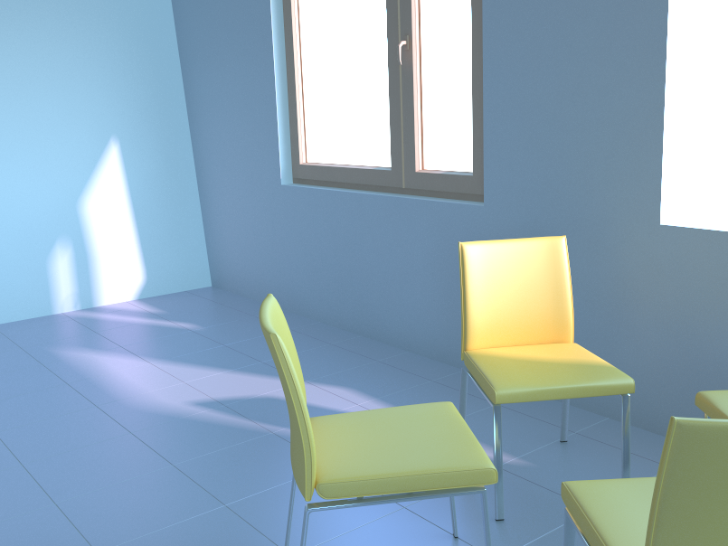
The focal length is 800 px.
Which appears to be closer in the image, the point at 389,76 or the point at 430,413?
the point at 430,413

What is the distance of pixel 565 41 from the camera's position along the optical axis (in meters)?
2.77

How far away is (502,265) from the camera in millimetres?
2525

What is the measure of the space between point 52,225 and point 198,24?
57.9 inches

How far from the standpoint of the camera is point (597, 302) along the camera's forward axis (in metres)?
2.85

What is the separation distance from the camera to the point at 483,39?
3.06m

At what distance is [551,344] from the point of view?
2.54 meters

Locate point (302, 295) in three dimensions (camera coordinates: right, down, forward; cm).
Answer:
(-33, 12, 434)

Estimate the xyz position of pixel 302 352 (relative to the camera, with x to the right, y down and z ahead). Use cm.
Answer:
(-29, 37, 376)

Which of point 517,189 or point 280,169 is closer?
point 517,189

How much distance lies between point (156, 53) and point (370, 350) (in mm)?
2468

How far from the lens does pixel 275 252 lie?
14.7 ft

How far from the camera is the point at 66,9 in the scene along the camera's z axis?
4.58 meters

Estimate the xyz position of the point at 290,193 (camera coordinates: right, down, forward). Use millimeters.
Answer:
(-392, -423, 4270)

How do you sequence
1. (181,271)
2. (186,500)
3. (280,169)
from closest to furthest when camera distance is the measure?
(186,500)
(280,169)
(181,271)

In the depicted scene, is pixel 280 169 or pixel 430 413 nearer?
pixel 430 413

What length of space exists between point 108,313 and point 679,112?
327 cm

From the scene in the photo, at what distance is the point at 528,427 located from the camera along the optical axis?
284 cm

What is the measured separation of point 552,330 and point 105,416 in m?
1.71

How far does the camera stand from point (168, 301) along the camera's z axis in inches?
190

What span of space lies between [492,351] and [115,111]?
320 cm

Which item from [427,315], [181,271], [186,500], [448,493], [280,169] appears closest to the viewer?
[448,493]

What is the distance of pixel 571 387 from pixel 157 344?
2375 millimetres
